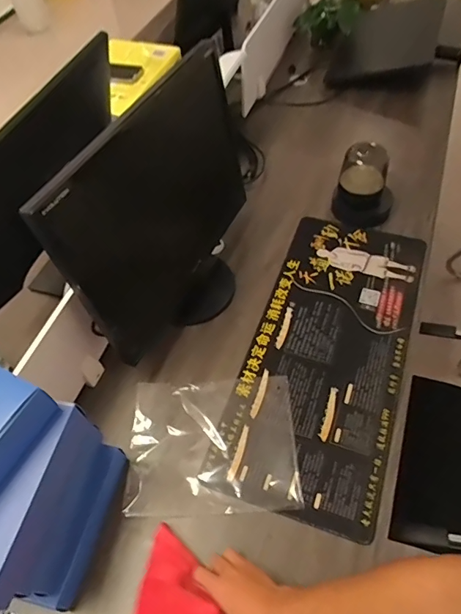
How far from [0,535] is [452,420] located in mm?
926

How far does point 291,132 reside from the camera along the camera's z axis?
135.0 cm

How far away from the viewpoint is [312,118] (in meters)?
1.317

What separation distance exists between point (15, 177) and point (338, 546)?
3.034 feet

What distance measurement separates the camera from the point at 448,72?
4.848 feet

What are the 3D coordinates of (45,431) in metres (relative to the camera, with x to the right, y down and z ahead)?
(-0.235, 0.159, 0.551)

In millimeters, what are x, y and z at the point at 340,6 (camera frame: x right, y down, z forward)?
(373, -1014, 1548)

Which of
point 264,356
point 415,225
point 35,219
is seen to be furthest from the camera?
point 415,225

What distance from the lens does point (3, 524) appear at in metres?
0.505

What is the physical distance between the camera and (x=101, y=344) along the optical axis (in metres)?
0.818

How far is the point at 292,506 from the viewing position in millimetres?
682

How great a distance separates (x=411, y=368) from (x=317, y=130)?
865 mm

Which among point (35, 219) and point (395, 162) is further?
point (395, 162)

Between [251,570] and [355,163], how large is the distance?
836mm

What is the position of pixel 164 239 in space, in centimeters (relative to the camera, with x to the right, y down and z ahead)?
(-13.5, -13.7, 91.4)

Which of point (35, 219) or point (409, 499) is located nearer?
point (35, 219)

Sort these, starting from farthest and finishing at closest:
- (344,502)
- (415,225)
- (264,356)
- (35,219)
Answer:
(415,225) > (264,356) > (344,502) > (35,219)

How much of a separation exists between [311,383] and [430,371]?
0.913 m

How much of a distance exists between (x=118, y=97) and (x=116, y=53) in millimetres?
262

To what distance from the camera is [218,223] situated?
0.986 metres

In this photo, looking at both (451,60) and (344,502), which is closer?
(344,502)

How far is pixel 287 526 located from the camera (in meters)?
0.670

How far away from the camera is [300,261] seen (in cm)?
99.7
